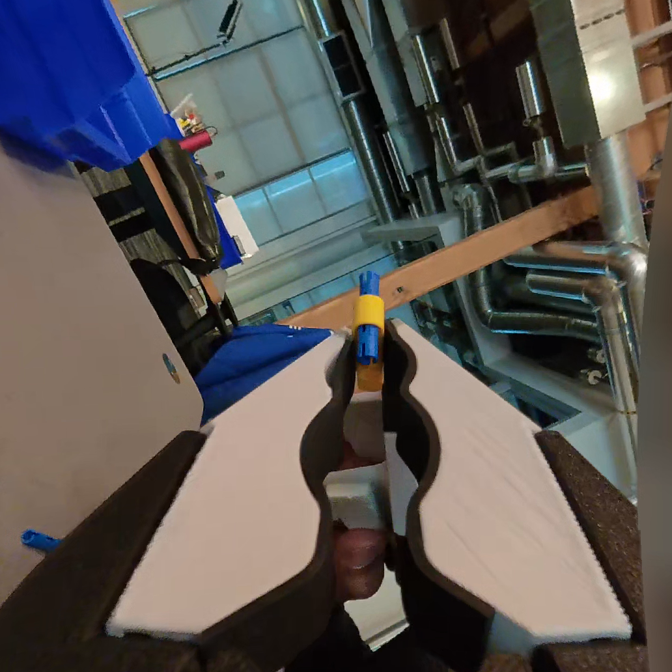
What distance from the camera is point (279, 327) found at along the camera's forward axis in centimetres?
220.3

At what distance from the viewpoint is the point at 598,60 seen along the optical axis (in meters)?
2.43

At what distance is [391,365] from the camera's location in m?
0.13

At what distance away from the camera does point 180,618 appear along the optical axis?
0.06 metres

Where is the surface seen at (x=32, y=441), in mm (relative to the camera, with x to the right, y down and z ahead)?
(-125, 47, 231)

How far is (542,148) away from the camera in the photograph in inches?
115.11

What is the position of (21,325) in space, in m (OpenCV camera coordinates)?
(-0.152, -0.003, 0.277)

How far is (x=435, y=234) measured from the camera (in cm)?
455.2

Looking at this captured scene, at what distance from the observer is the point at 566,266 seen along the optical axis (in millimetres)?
2892

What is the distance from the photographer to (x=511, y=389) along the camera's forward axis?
4.19 metres

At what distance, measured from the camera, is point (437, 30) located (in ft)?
14.46

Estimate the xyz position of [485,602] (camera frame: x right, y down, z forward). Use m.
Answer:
(0.020, 0.034, 0.062)
